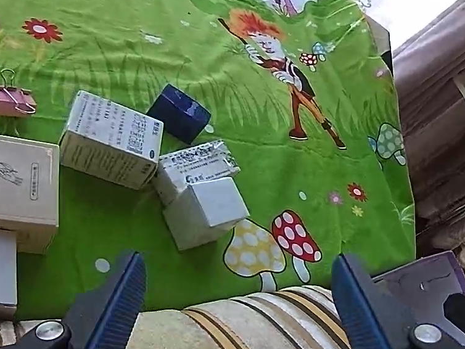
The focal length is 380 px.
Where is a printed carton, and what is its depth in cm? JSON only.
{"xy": [111, 147], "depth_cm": 24.4}
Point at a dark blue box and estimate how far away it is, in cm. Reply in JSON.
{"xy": [179, 113], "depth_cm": 32.5}
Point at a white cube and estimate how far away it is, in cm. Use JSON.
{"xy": [206, 212], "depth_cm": 25.2}
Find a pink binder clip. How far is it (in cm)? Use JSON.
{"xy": [14, 100], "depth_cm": 23.3}
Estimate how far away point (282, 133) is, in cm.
43.9
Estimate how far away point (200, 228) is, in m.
0.253
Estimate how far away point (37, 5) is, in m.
0.328
